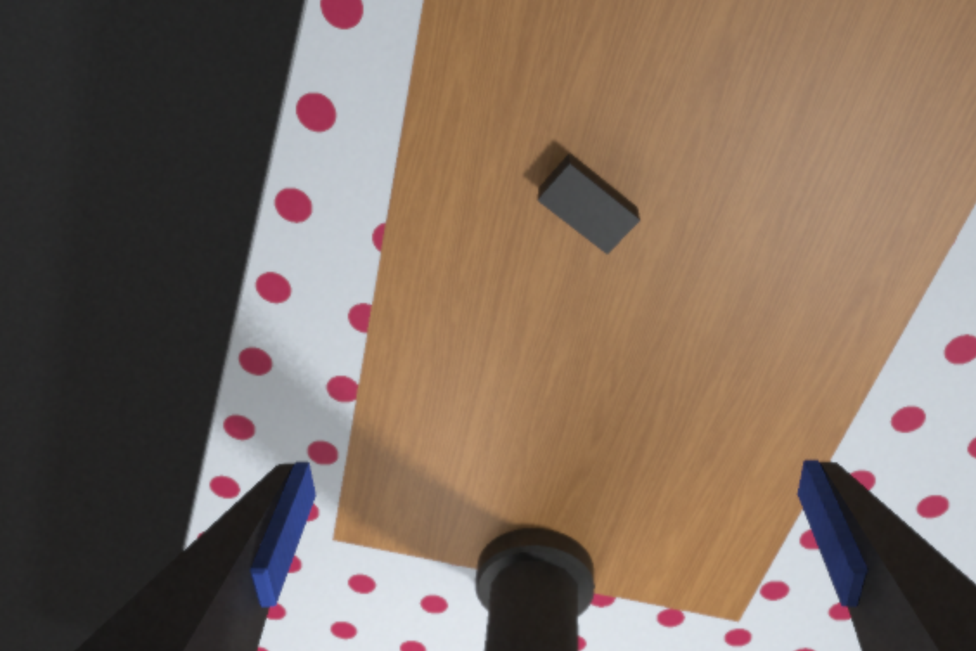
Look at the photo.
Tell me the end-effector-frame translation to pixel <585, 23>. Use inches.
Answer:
0.7 inches to the right, 0.6 inches up, 12.5 inches forward
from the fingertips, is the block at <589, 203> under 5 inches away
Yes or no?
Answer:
No
